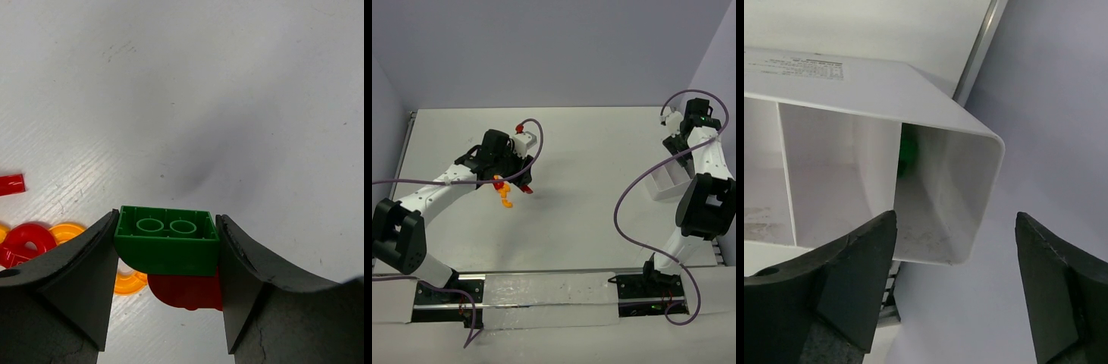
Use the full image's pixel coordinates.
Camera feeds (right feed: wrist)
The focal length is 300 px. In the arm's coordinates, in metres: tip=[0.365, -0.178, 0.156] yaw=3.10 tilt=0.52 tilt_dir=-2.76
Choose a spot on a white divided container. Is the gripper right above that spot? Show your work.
White divided container: at (944, 114)
Going straight down, the gripper lands at: (881, 108)
Error right in the image ≈ 0.012 m
Error up in the image ≈ 0.038 m (measured parallel to the ground, though from here the point appears below the landing spot)
Image right, in the arm's axes = (cos(yaw), sin(yaw)) = (cos(3.10), sin(3.10)) = (-0.999, 0.042)
Image up, in the arm's axes = (-sin(yaw), cos(yaw)) = (-0.042, -0.999)
Move = error right × image right + error up × image up = 0.012 × (-0.999, 0.042) + 0.038 × (-0.042, -0.999) = (-0.014, -0.037) m
Target = tip + move = (0.365, -0.178) + (-0.014, -0.037) = (0.351, -0.215) m
Distance to move = √((-0.014)² + (-0.037)²) = 0.040 m
Lined up (within 0.02 m)? 0.040 ≥ 0.02, so no
